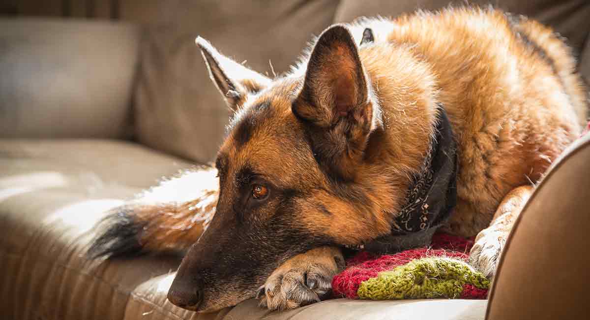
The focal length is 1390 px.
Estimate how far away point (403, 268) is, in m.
1.48
